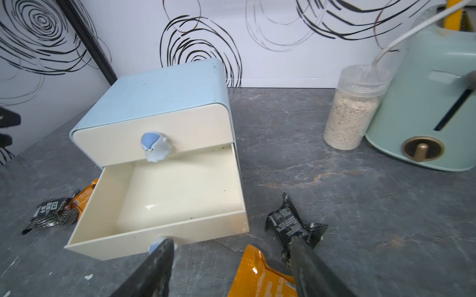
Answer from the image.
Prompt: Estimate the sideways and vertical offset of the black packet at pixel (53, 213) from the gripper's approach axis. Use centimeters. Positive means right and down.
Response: -31.3, 13.7

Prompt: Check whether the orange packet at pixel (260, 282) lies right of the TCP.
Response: yes

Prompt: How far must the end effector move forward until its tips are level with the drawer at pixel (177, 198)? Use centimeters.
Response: 10.8

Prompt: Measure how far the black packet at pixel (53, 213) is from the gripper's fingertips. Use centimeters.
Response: 37.1

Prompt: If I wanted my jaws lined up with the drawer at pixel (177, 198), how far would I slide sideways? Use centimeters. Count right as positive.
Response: -7.6

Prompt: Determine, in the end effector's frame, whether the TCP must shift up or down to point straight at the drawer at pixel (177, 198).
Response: down

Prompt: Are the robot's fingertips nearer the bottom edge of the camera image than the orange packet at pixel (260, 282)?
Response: no

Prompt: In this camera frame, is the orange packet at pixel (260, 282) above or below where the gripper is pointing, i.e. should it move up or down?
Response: down

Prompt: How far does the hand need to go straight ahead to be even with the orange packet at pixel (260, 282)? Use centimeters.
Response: 4.2

